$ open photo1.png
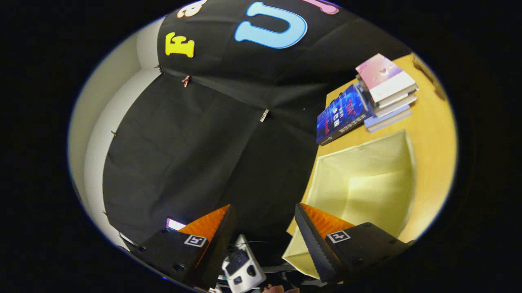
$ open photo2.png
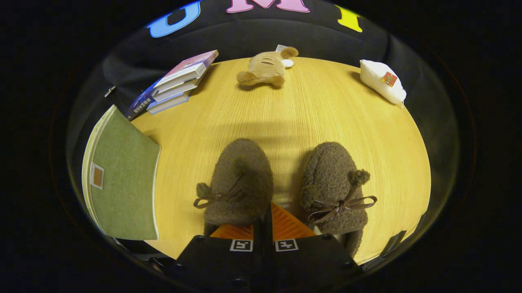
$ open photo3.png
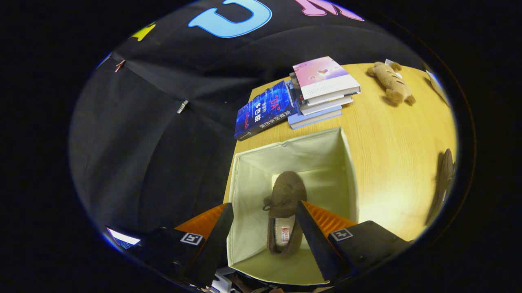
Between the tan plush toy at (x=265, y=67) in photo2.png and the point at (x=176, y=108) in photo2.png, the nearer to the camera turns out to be the tan plush toy at (x=265, y=67) in photo2.png.
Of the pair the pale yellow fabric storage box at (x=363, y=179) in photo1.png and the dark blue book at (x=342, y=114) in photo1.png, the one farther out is the dark blue book.
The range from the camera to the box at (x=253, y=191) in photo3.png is 27.5 cm.
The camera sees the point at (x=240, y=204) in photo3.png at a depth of 23.5 cm.
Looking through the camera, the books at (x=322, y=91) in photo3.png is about 28.2 cm away.
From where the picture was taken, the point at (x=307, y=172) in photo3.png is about 31.3 cm away.
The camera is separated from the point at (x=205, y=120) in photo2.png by 27.5 cm.
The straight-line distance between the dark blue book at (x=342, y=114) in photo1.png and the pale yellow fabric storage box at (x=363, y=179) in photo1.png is 25.8 cm.
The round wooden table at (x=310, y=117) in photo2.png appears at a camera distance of 24.9 cm.
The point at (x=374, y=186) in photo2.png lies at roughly 17.3 cm from the camera.
